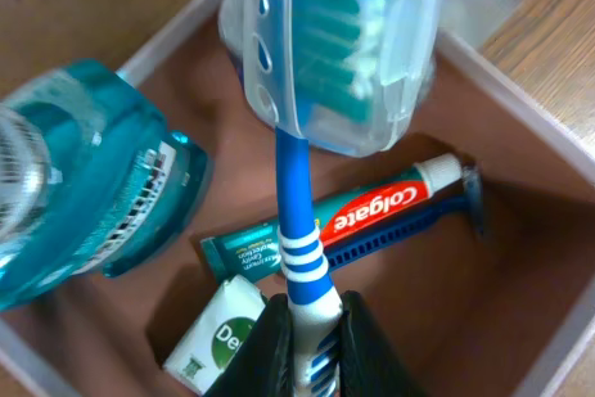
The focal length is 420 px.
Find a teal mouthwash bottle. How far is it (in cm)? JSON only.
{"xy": [57, 184], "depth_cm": 10.3}
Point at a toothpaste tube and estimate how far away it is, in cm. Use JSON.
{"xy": [243, 251], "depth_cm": 22.7}
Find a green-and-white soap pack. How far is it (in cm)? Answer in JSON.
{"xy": [213, 338], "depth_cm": 19.8}
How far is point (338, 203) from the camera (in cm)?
22.9
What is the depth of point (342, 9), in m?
0.08
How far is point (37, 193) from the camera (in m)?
0.10
